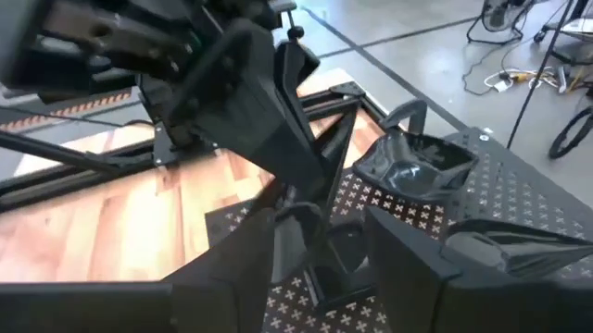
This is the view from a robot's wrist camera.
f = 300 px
Operator: What's the distance to the spot at [299, 90] from the camera position?
A. 1546 mm B. 3350 mm C. 713 mm
Robot: C
Operator: How far into the scene is the spot at [374, 27], counting from the camera?
A. 10653 mm B. 5803 mm C. 3161 mm
Robot: C
Operator: Please report the distance between the lens and the spot at [534, 98].
A. 3202 mm B. 1956 mm C. 5242 mm D. 1195 mm
Robot: B
Operator: Given 700 mm, is the spot at [93, 228] nearer the camera than that?
A. No B. Yes
Robot: B
